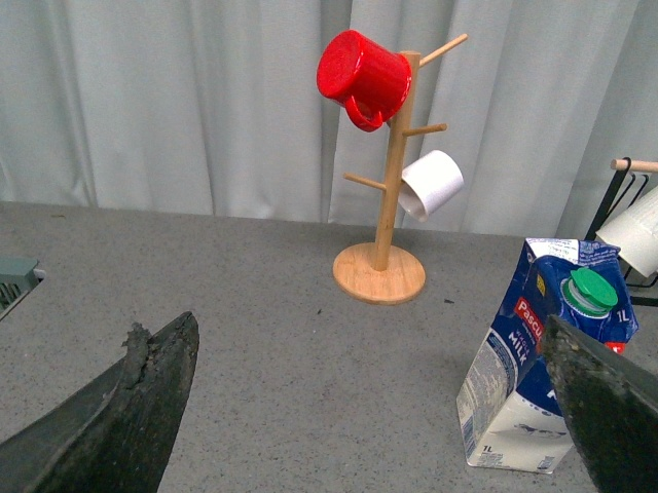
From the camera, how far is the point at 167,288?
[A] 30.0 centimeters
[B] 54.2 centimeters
B
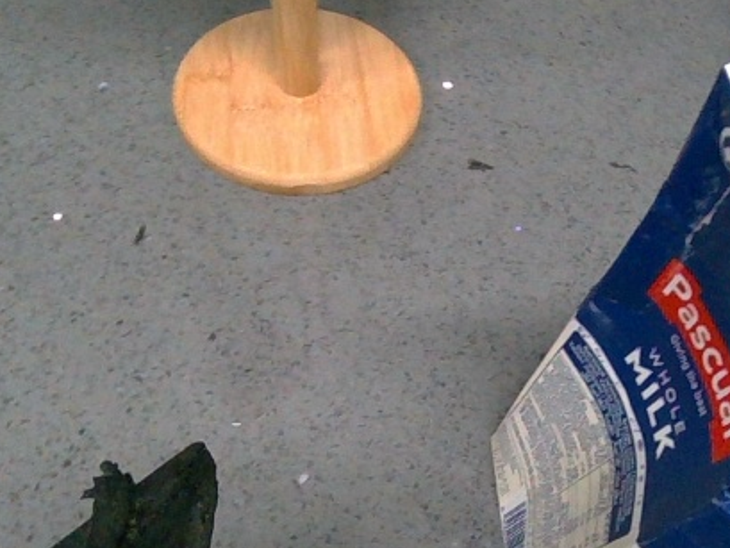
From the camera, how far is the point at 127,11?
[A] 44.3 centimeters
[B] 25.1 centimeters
A
